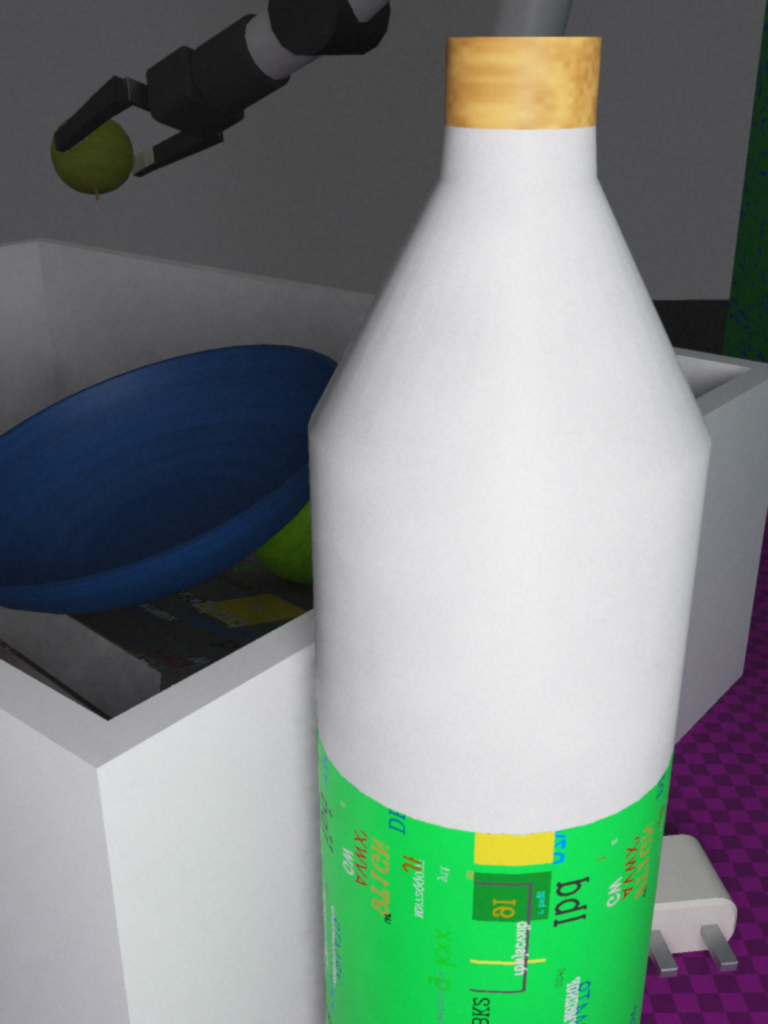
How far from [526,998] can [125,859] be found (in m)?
0.098

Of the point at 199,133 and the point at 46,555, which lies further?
the point at 199,133

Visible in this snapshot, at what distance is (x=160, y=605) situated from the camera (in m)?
0.457

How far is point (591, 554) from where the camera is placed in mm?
208

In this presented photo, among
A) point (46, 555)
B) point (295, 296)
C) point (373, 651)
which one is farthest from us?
point (295, 296)

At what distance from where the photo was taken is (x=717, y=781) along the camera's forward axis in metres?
0.499

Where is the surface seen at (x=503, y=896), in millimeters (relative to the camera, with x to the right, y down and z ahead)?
(26, 84, 239)

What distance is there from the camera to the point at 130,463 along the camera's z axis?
513mm

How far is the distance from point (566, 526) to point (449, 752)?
56mm

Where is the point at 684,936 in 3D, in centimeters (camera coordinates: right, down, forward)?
(11.1, 15.6, 40.0)

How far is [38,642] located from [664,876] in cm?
27.0

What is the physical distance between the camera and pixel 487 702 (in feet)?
0.719

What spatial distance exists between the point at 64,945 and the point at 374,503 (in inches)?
5.80

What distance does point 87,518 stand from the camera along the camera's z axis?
491 mm

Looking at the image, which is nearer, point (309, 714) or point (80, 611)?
point (309, 714)

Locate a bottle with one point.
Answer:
(502, 579)

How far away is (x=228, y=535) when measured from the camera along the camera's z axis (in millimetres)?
377

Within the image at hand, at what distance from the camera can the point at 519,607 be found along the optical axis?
210 millimetres
